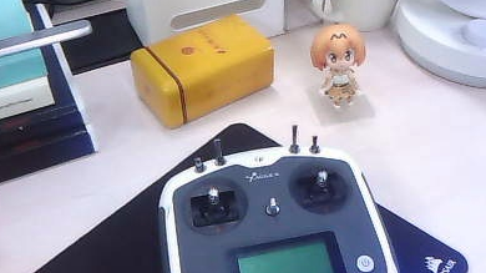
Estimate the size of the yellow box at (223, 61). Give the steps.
Real span ≈ 15.1 cm
Edge pixels: (140, 94), (270, 44)
Span in pixels = √((270 - 140)² + (94 - 44)²) = 139 px
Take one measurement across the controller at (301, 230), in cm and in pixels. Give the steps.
Real span ≈ 17.1 cm
Edge pixels: (163, 256), (379, 216)
Span in pixels = √((379 - 163)² + (256 - 216)²) = 220 px
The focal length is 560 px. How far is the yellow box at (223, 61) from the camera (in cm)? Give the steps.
Distance from the camera = focal length × real span / span in pixels = 560 × 15.1 / 139 = 60.8 cm
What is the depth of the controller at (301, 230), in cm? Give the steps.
Distance from the camera = focal length × real span / span in pixels = 560 × 17.1 / 220 = 43.5 cm
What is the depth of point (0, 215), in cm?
51.4
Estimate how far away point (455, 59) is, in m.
0.64
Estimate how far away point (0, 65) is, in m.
0.53
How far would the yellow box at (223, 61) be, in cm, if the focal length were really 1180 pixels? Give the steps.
Distance from the camera = focal length × real span / span in pixels = 1180 × 15.1 / 139 = 128.2 cm
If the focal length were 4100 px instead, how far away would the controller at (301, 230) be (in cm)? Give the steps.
Distance from the camera = focal length × real span / span in pixels = 4100 × 17.1 / 220 = 318.7 cm
